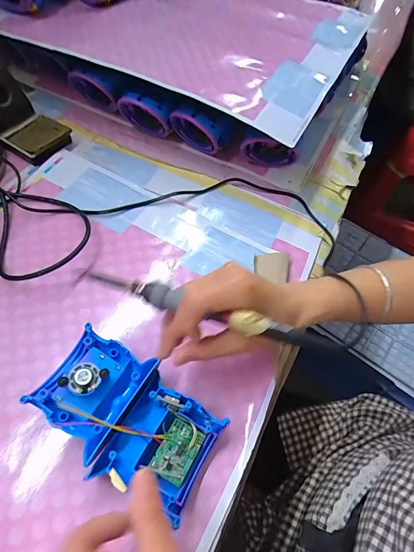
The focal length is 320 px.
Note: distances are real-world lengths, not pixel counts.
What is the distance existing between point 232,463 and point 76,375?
0.153m

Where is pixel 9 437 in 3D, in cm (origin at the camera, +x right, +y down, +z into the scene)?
(-17.2, 14.1, 28.3)

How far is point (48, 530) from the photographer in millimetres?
248

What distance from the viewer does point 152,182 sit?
44.6cm

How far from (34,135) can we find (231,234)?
324mm

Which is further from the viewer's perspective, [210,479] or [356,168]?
[356,168]

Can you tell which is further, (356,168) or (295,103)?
(356,168)

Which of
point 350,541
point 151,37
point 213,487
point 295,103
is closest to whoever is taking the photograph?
point 213,487

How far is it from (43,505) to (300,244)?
36.5cm

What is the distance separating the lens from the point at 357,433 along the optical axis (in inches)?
16.64

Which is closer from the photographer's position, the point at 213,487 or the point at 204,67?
the point at 213,487

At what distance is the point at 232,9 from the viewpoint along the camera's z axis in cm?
54.4

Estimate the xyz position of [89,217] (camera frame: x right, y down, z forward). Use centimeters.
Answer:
(-14.6, -7.3, 40.6)

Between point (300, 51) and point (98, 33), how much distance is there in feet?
0.981

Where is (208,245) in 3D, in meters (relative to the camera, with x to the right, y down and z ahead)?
(0.002, -0.037, 0.395)

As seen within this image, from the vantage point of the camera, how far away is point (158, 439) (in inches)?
10.38

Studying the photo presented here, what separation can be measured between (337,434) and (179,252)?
0.326 m

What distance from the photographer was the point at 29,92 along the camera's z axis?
0.547 metres

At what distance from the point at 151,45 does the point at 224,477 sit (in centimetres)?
52.9

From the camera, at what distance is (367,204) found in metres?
1.471

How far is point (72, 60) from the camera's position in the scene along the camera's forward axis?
1.504 feet

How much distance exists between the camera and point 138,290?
10.10 inches

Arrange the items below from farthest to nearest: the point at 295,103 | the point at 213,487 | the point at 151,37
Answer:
1. the point at 151,37
2. the point at 295,103
3. the point at 213,487
